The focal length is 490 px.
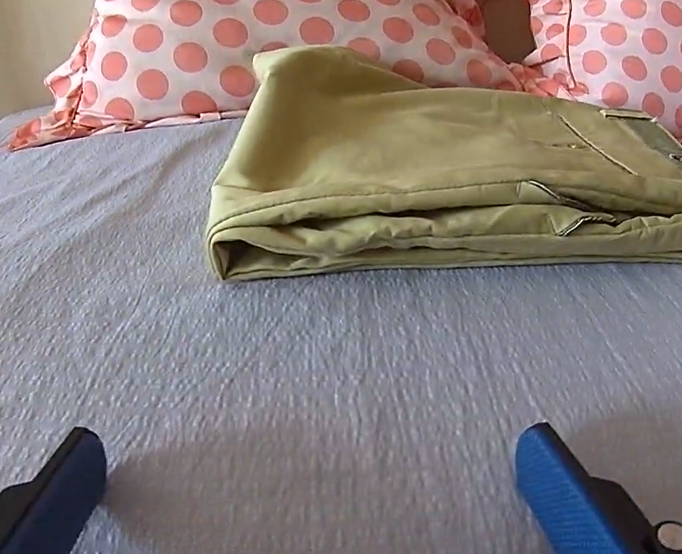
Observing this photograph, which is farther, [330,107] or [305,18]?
[305,18]

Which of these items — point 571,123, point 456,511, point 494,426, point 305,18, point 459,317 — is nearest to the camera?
point 456,511

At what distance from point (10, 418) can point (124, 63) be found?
1.150 feet

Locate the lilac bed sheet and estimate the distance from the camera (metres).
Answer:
(233, 418), 0.122 metres

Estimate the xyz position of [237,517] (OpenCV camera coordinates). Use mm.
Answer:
(-22, 52, 97)

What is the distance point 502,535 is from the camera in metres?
0.094

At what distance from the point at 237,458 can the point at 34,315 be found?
103mm

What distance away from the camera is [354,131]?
278 mm

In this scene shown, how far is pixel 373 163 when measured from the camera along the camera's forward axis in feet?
0.778

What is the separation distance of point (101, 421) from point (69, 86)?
423mm

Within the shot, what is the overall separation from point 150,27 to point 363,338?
358 mm

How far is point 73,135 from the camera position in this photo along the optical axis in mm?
365

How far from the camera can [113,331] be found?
0.151 m

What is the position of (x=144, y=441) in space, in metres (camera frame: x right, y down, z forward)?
(-0.050, 0.042, 0.113)

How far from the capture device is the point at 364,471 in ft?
0.360

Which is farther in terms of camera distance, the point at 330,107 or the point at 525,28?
the point at 525,28

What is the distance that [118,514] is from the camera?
0.094 m

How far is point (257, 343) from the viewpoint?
14.9cm
